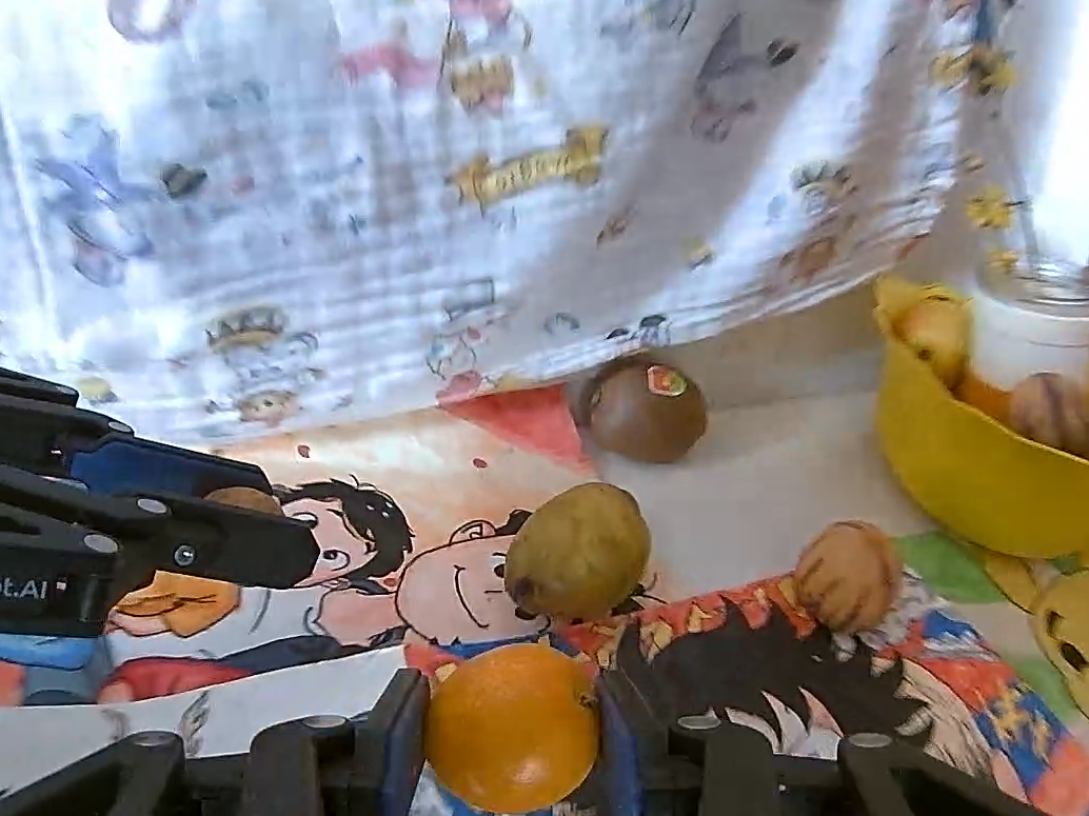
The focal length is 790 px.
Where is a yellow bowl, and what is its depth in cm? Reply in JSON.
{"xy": [998, 469], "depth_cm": 34.6}
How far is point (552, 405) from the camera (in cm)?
44.5
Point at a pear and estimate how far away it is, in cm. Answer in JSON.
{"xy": [577, 551], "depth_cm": 32.0}
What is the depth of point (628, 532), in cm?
32.8
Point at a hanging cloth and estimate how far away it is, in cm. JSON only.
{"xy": [398, 92], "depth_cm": 27.7}
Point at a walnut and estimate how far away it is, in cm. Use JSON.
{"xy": [848, 575], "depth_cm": 33.1}
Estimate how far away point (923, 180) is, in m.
0.394
